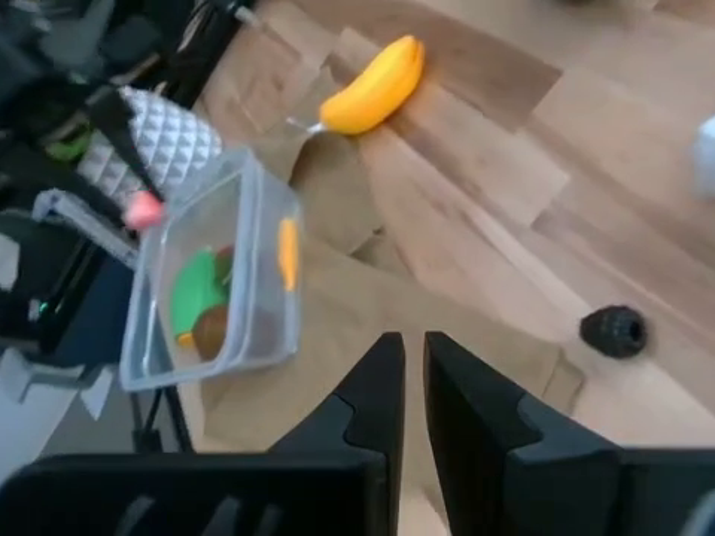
* **the curved yellow toy banana at pixel column 355, row 110 camera depth:** 35.0 cm.
* **the curved yellow toy banana at pixel column 355, row 110 width (real):** 3.5 cm.
* **the curved yellow toy banana at pixel column 355, row 110 long side:** 8.7 cm.
